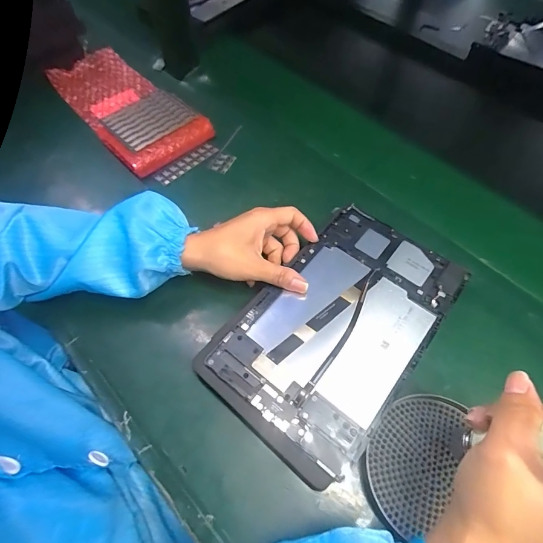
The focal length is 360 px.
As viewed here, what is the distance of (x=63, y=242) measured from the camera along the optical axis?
13.19 inches

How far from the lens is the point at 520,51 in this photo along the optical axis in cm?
60.1

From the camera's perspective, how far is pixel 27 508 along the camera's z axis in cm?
22.6

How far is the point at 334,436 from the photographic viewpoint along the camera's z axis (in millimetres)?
288

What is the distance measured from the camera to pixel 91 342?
0.357 meters

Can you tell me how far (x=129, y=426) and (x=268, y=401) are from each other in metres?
0.127

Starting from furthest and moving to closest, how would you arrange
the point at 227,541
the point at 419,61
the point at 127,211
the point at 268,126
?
the point at 419,61, the point at 268,126, the point at 127,211, the point at 227,541

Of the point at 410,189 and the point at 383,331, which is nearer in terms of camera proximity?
the point at 383,331

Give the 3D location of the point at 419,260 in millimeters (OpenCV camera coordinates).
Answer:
(154, -11, 371)

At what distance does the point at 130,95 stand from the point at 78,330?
0.379 m

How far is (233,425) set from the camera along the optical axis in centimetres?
32.5

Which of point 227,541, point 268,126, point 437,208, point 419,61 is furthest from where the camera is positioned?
point 419,61

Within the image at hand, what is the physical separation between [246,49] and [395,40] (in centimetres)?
28.8

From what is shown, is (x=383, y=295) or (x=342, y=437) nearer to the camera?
(x=342, y=437)

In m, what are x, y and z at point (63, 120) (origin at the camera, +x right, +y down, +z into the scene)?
(-0.314, -0.229, 0.540)

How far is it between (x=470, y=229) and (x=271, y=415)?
0.320 m

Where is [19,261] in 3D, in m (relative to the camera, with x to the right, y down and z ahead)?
(-0.230, -0.009, 0.326)

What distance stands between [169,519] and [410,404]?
0.305 metres

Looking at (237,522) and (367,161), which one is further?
(367,161)

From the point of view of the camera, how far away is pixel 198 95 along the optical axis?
0.549 m

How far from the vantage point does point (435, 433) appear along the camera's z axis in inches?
12.06

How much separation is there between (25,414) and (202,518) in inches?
6.50

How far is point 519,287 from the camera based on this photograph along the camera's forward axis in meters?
0.386
